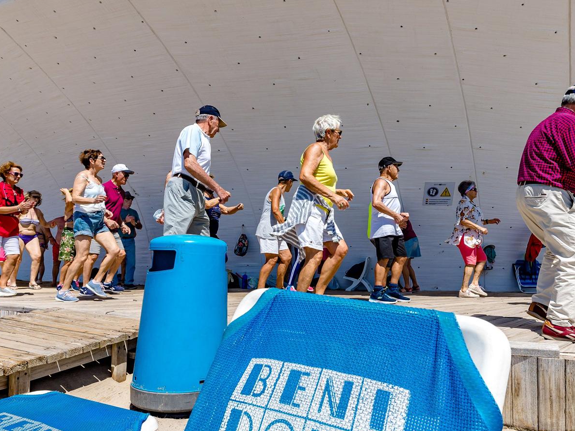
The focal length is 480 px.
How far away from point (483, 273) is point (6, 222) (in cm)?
684

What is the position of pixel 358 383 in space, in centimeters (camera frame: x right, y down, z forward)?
(16, 37, 106)

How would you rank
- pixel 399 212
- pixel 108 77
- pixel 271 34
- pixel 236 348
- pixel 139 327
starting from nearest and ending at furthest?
pixel 236 348 < pixel 139 327 < pixel 399 212 < pixel 271 34 < pixel 108 77

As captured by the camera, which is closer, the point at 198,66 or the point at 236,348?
the point at 236,348

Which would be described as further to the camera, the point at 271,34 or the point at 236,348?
the point at 271,34

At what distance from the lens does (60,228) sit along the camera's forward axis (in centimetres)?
1019

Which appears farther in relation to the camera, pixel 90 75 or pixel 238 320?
pixel 90 75

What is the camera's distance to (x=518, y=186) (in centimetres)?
301

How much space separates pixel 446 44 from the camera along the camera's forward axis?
5.97 m

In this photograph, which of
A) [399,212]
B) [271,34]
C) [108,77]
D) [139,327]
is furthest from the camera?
[108,77]

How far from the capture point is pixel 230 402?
3.86ft

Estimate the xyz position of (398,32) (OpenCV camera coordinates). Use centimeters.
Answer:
(143, -236, 599)

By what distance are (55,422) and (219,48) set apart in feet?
19.9

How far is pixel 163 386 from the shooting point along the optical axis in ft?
8.62

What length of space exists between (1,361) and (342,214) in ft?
19.1

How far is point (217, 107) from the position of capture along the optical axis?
25.0 ft

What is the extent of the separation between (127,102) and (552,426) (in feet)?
25.0

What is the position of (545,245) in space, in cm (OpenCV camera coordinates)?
(170, 20, 299)

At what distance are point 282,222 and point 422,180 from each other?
3.11 m

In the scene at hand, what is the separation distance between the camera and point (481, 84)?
6251mm

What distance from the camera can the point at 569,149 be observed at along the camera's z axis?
2839mm

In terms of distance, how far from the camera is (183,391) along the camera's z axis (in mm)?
2620

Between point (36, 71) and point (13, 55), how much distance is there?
0.38 metres
